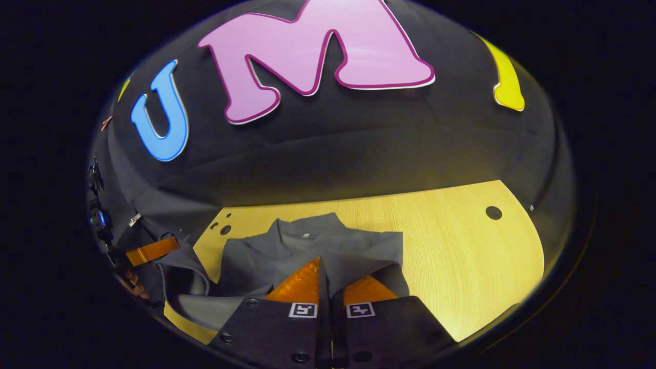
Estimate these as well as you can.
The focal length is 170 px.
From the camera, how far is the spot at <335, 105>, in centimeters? 25.9
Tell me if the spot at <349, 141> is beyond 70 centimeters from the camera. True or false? False
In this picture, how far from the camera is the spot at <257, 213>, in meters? 0.578
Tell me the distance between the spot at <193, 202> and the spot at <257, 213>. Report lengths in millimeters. 370
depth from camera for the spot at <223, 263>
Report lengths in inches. 12.3
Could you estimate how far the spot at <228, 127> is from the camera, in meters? 0.294
